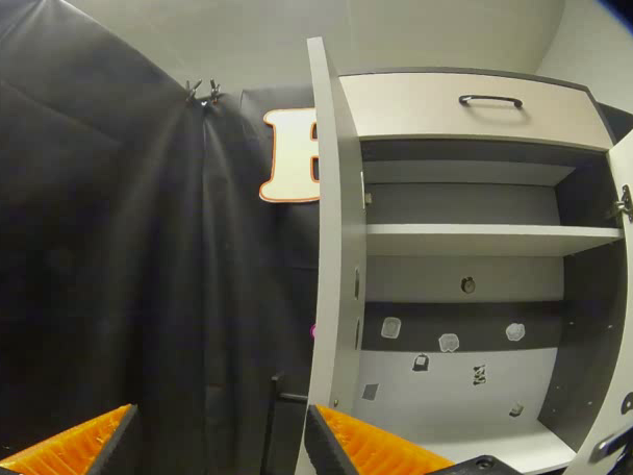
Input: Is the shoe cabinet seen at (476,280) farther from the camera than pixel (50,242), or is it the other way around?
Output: The more distant is the shoe cabinet seen at (476,280).
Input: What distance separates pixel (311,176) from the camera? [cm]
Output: Close to 79.6cm.
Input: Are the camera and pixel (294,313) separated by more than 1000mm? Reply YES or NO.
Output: NO
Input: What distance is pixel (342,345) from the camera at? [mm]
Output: Maybe 231mm.
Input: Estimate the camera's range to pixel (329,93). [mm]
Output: Somewhere near 253mm.
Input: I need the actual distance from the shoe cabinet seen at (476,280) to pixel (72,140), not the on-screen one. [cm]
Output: They're about 84.5cm apart.
